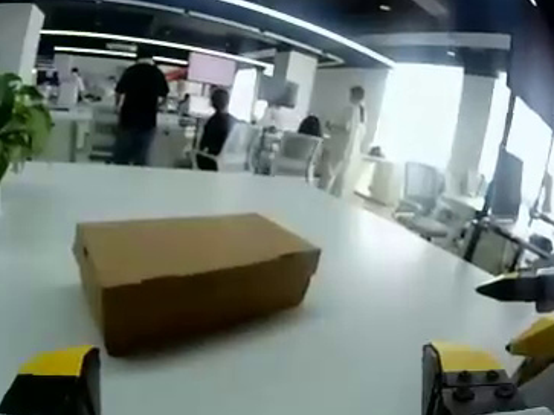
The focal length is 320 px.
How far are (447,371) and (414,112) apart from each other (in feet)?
18.611

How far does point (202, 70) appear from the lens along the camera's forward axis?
3295 mm

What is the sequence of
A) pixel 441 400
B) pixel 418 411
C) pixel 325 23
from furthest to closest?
pixel 325 23 → pixel 418 411 → pixel 441 400

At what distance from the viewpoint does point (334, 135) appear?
3.915 m

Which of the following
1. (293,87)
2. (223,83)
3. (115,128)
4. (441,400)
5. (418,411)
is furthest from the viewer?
(293,87)

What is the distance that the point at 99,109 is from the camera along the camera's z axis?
2744mm

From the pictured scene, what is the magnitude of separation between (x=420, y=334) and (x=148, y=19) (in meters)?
6.583

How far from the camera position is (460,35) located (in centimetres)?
350.6

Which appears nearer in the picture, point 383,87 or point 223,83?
point 223,83

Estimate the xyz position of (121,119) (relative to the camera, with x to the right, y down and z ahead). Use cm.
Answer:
(-142.7, -81.3, 264.7)

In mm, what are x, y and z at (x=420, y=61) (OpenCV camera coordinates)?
(2577, -2580, 4915)

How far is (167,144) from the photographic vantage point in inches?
120.14

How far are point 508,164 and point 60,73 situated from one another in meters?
6.774

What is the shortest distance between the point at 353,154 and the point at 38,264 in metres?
4.041

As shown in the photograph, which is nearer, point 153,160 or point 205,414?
point 205,414

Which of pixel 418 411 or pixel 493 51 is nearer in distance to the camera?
pixel 418 411

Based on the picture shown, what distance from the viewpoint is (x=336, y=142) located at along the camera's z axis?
391.2cm

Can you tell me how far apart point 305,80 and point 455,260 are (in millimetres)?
6253

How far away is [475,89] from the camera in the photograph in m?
4.177

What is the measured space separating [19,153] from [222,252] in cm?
45.0

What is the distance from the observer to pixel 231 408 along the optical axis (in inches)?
10.22

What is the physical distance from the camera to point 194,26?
5441 millimetres

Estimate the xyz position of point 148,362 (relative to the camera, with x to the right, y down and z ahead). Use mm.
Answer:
(-132, 162, 290)
